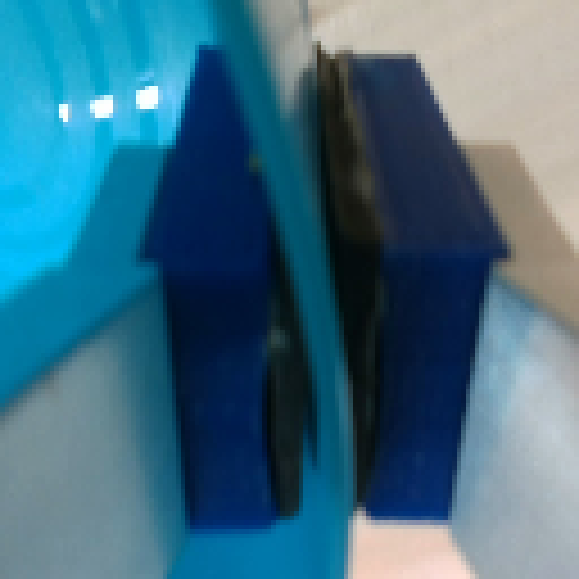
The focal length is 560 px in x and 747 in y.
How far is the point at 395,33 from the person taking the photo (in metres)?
0.15

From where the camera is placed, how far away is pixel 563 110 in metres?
0.16

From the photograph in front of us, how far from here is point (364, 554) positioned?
0.795ft

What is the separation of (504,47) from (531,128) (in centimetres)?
2.1

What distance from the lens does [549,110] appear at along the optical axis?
0.518 feet

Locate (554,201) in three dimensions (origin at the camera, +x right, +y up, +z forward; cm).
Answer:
(7.9, 2.0, 17.0)

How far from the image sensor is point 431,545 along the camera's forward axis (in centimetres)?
24.0

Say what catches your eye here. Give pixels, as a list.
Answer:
- bright-blue bowl wall [70,228]

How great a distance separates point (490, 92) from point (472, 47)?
0.038 feet

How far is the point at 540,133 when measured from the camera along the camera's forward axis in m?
0.16

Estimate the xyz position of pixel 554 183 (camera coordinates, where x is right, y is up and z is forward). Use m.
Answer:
(0.078, 0.023, 0.168)

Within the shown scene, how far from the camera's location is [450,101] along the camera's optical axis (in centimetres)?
15.5

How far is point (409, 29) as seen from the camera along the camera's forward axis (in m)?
0.15
